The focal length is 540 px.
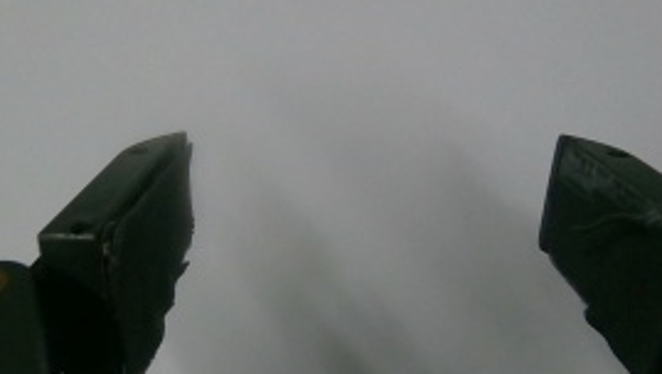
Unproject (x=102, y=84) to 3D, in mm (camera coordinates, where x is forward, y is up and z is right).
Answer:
(199, 39, -87)

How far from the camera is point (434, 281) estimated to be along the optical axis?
162 mm

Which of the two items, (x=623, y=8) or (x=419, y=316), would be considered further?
(x=623, y=8)

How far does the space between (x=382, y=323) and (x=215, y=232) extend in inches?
2.30

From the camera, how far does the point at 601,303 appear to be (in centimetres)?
8.5

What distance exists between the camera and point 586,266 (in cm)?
8.8

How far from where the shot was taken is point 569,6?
215 millimetres

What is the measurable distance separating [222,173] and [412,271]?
7.0cm

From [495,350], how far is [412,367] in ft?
0.078

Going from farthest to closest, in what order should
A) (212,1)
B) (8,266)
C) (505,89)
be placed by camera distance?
(212,1), (505,89), (8,266)

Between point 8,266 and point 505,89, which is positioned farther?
point 505,89

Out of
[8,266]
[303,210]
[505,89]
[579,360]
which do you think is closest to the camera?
[8,266]

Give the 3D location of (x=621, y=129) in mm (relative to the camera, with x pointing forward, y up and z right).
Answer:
(186, 20, 100)

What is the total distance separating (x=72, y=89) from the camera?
19.8 centimetres

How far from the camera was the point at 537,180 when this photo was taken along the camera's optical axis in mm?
177

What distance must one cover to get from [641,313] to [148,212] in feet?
0.235

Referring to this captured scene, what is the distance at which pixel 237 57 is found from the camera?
8.04 inches

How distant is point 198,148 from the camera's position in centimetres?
18.5

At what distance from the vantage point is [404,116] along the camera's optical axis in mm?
190

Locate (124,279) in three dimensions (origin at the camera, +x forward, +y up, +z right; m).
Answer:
(0.072, -0.012, -0.028)

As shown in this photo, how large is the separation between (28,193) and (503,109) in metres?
0.166

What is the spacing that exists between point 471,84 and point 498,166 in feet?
0.114

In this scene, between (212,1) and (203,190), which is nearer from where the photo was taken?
(203,190)
